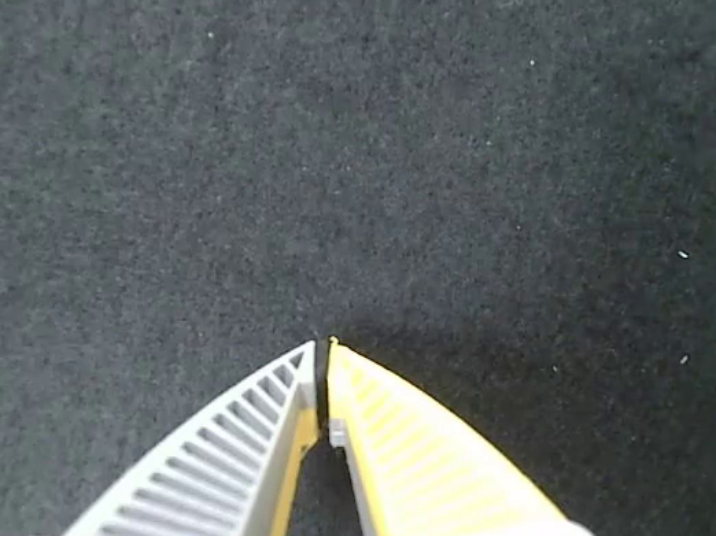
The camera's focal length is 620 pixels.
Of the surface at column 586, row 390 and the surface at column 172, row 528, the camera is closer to the surface at column 172, row 528.
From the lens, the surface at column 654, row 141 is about 14.3 centimetres away.
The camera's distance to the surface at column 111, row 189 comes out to 15.6 centimetres.
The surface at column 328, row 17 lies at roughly 15.1 centimetres from the camera.
